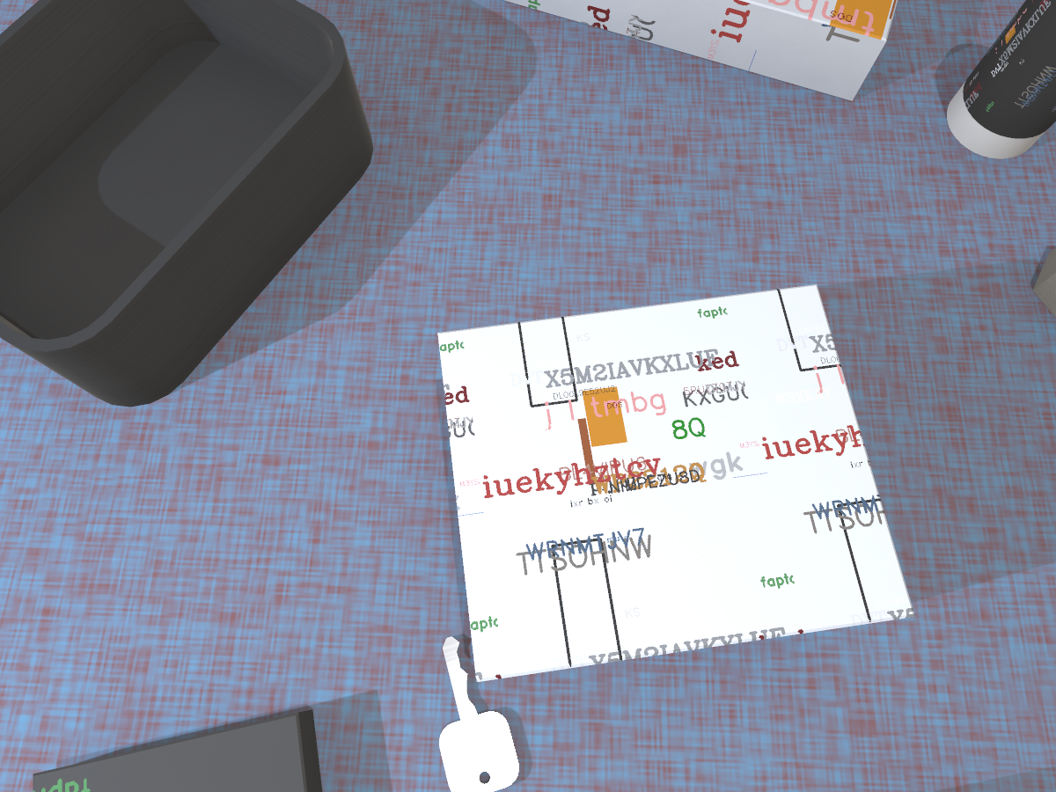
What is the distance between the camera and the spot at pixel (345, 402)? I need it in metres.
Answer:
0.327 m.
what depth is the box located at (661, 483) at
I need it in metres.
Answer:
0.235 m.
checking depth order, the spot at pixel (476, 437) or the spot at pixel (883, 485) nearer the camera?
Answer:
The spot at pixel (476, 437).
